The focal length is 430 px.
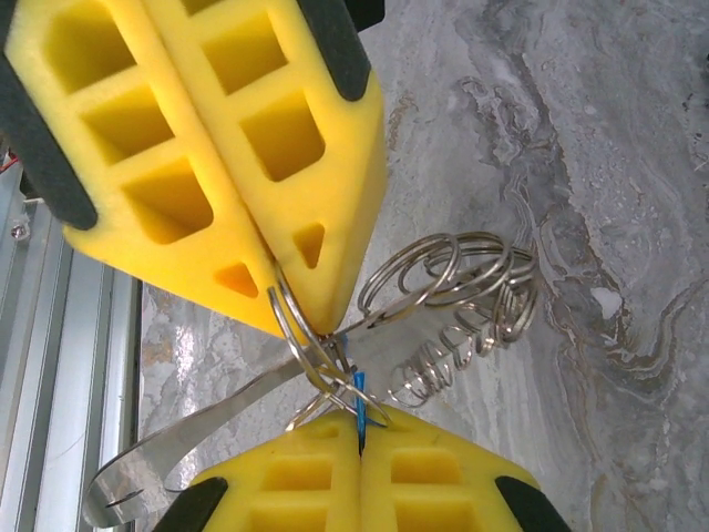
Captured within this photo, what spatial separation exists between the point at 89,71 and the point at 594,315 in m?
0.28

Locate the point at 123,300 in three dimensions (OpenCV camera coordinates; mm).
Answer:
(-149, 22, 276)

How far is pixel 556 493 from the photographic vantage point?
0.22m

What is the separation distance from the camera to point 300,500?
0.06 meters

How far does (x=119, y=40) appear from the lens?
64 millimetres

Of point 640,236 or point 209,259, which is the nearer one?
point 209,259

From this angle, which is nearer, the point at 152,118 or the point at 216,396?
the point at 152,118

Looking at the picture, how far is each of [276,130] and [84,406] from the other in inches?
9.83

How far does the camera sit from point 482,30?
16.30 inches

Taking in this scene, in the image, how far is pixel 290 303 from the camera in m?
0.06

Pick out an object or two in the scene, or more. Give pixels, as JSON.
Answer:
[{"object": "flat metal strip", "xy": [209, 427]}, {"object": "thin wire keyring", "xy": [297, 330]}]

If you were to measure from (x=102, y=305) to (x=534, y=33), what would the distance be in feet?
1.44

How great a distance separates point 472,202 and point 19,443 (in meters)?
0.31

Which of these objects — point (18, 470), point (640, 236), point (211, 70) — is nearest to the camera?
point (211, 70)

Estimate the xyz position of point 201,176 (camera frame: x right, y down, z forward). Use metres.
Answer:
(-0.022, -0.013, 0.061)

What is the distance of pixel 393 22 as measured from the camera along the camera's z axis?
0.42 m

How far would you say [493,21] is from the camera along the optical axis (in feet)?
1.38

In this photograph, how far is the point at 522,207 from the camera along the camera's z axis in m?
0.31
